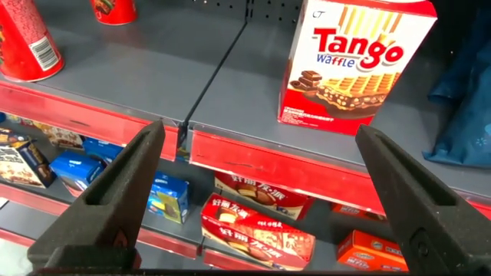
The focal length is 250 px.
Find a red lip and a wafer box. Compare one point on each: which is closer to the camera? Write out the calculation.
Red lip: at (277, 165), depth ≈ 27.9 cm
Wafer box: at (352, 65), depth ≈ 23.4 cm
Comparison: 23.4 < 27.9
Closer: wafer box
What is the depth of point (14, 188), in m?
0.657
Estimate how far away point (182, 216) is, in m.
0.611
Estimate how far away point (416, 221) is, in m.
0.080
